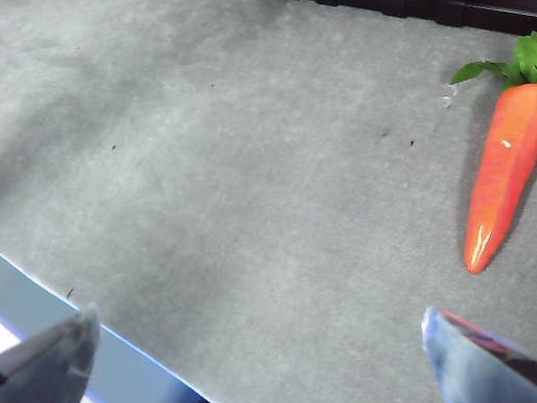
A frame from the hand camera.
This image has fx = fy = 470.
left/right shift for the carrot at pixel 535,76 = 19.9 centimeters to the right.
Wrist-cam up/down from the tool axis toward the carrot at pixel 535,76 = Up.
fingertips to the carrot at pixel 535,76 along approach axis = 25.1 centimeters.
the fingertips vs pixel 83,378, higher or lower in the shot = Higher.
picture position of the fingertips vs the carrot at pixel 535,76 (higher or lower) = Lower.
